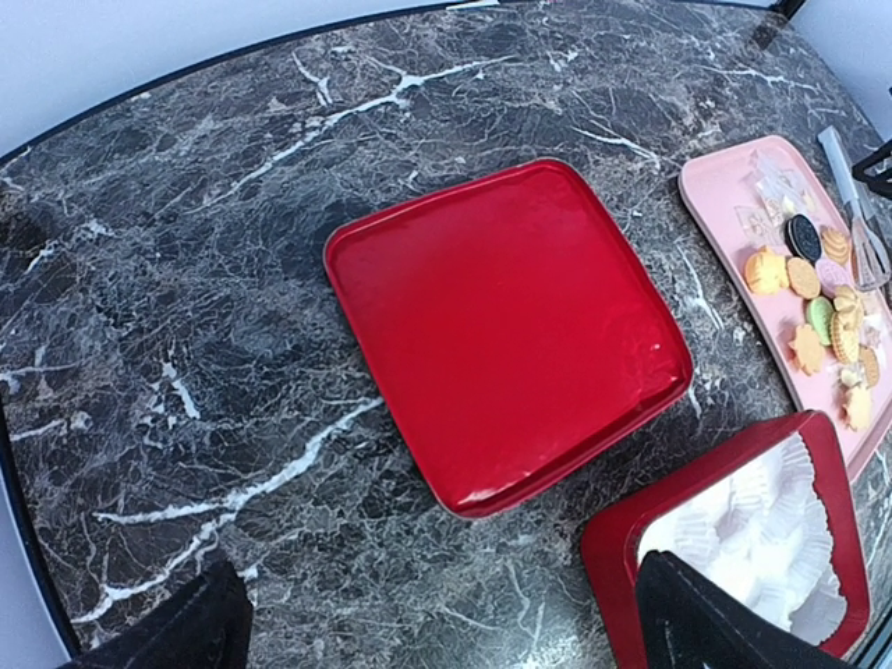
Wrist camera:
Prompt: If a curtain were drawn across the photo starting from the left edge, would the green cookie at (818, 312) be hidden before the centre is?
Response: no

Prompt: If a divider is placed between the black cookie at (803, 240) and the red lid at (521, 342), on which side of it in the image does the black cookie at (803, 240) end up, left or right?
Response: right

Prompt: From the camera's view, can you rule out the black cookie at (803, 240) being to the right of the red lid?
Response: no

Prompt: Would moving the gripper left in the camera's view bring it closer to the green cookie at (818, 312)?
Response: no

Prompt: A puck slides from the red box at (611, 537) horizontally toward the left border of the image. Will it go over the image's central vertical line?
Response: yes

